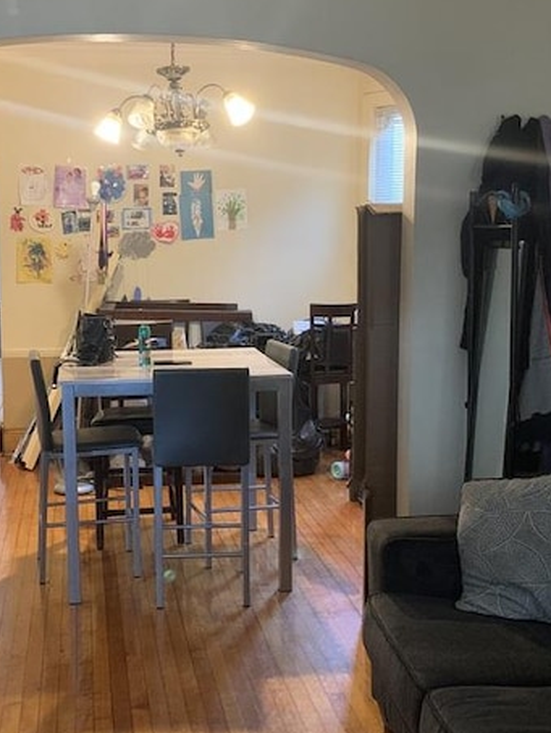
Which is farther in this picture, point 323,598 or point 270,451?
point 270,451

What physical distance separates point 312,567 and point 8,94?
3.83 metres

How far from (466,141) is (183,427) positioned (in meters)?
1.53

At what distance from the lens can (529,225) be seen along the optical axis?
3.15 m

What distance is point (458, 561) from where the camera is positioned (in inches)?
112

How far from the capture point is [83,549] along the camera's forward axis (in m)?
4.52

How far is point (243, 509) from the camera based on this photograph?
393 cm

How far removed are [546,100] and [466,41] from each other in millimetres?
359

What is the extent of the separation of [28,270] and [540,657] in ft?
15.5

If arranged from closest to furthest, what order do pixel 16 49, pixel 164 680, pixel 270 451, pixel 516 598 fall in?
pixel 516 598, pixel 164 680, pixel 270 451, pixel 16 49

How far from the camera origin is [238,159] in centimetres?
660

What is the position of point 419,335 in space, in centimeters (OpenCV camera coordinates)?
(50, -11, 337)

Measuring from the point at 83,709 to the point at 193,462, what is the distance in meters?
1.09

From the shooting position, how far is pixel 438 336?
3.39m

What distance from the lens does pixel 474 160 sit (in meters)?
3.31

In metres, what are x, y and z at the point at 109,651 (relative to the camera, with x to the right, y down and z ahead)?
(-0.61, 1.03, 3.42)

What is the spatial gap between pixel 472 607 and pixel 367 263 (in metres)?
2.31

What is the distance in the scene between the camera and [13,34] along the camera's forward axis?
2967 millimetres

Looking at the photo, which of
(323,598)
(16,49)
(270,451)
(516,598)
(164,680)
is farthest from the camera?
(16,49)

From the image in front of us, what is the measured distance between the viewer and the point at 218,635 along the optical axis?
3.59 m

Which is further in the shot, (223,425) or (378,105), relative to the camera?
(378,105)

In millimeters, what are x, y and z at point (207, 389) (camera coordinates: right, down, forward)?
(-272, 92, 3728)

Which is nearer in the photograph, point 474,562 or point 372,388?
point 474,562
